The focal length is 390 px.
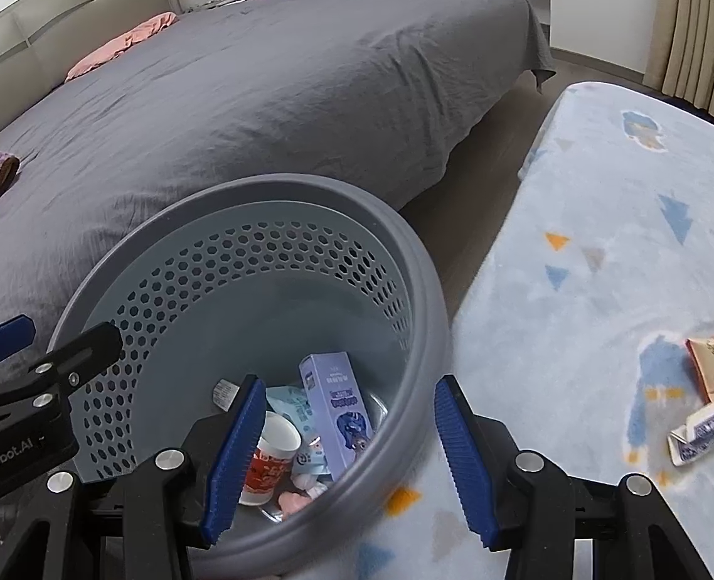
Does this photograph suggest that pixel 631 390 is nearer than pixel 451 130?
Yes

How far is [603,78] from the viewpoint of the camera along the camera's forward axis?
136.8cm

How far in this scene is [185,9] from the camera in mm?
1860

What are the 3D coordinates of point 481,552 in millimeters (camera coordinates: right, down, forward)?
(51, 105, 124)

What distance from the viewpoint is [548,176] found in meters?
0.26

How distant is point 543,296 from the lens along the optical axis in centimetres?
19.6

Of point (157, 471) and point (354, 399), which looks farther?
point (354, 399)

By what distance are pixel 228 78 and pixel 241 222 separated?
0.959ft

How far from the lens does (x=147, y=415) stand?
285mm

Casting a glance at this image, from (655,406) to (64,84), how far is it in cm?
232.3

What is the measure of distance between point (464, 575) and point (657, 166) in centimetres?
34.8

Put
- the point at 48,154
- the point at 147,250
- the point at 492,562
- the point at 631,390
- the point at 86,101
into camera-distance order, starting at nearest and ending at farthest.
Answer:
1. the point at 492,562
2. the point at 631,390
3. the point at 147,250
4. the point at 48,154
5. the point at 86,101

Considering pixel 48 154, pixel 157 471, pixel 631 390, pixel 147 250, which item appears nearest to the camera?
pixel 157 471

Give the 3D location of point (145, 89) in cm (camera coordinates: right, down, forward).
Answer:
(-36.6, -35.3, 53.4)

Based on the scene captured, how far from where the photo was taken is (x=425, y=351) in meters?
0.16

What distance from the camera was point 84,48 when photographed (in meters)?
1.38

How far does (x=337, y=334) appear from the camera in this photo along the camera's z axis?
0.38 m

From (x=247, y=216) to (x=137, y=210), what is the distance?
0.12 metres

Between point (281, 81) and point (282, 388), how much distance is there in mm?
364

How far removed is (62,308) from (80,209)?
10.4 cm

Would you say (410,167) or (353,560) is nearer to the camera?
(353,560)

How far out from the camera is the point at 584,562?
4.33 inches

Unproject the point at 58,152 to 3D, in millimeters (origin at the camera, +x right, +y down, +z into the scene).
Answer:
(-487, -229, 461)
